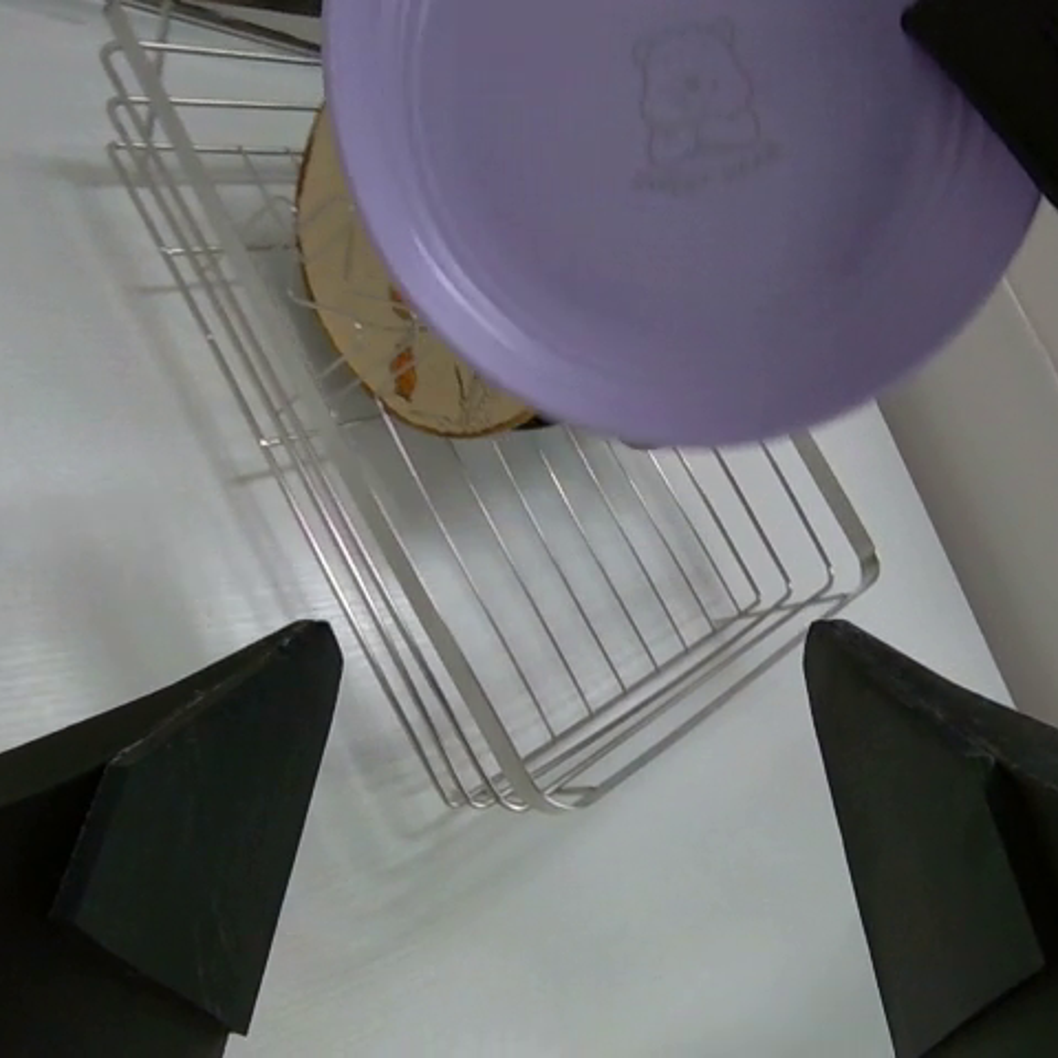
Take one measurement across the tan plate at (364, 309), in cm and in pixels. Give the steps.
Real span ≈ 16.6 cm
Edge pixels: (297, 181), (472, 436)
Span in the image = sqrt((472 - 297)^2 + (436 - 181)^2) = 309 px
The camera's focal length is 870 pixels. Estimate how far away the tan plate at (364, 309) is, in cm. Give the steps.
Distance from the camera = focal length * real span / span in the image = 870 * 16.6 / 309 = 46.7 cm
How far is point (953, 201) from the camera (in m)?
0.245
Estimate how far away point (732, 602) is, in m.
0.601
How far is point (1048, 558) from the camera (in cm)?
80.2
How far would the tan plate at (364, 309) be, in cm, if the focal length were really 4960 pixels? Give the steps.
Distance from the camera = focal length * real span / span in the image = 4960 * 16.6 / 309 = 266.5 cm
